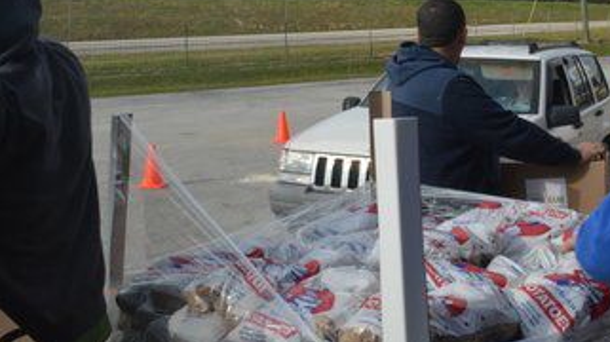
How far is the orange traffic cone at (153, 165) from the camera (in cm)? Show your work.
Edge pixels: (152, 146), (144, 189)
Real size: about 14.4 cm
Size in the image = sqrt((152 - 144)^2 + (189 - 146)^2) = 44 px
Focal length: about 950 px
Distance from the camera = focal length * real size / size in the image = 950 * 14.4 / 44 = 310.9 cm
